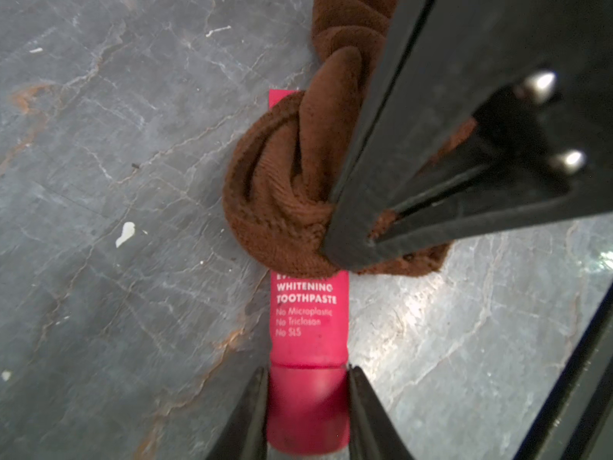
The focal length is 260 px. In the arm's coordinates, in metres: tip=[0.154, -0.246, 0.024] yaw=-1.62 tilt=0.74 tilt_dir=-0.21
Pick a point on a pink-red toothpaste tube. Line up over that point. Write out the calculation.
Pink-red toothpaste tube: pixel (308, 318)
Where the gripper would land: (300, 366)
Error right in the image ≈ -0.001 m
Error up in the image ≈ 0.021 m
Image right, in the arm's axes = (cos(yaw), sin(yaw)) = (cos(-1.62), sin(-1.62)) = (-0.049, -0.999)
Image up, in the arm's axes = (-sin(yaw), cos(yaw)) = (0.999, -0.049)
Move = error right × image right + error up × image up = -0.001 × (-0.049, -0.999) + 0.021 × (0.999, -0.049) = (0.021, 0.000) m
New position = tip + move = (0.154, -0.246) + (0.021, 0.000) = (0.175, -0.246) m
Distance to move = √(0.021² + 0.000²) = 0.021 m
Lined up before moving (within 0.02 m)? 0.021 ≥ 0.02, so no
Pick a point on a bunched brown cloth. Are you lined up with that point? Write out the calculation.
Bunched brown cloth: pixel (279, 191)
Where the gripper would land: (300, 366)
Error right in the image ≈ -0.012 m
Error up in the image ≈ 0.058 m
Image right, in the arm's axes = (cos(yaw), sin(yaw)) = (cos(-1.62), sin(-1.62)) = (-0.049, -0.999)
Image up, in the arm's axes = (-sin(yaw), cos(yaw)) = (0.999, -0.049)
Move = error right × image right + error up × image up = -0.012 × (-0.049, -0.999) + 0.058 × (0.999, -0.049) = (0.059, 0.009) m
New position = tip + move = (0.154, -0.246) + (0.059, 0.009) = (0.213, -0.237) m
Distance to move = √(0.059² + 0.009²) = 0.060 m
Lined up (within 0.02 m)? 0.060 ≥ 0.02, so no
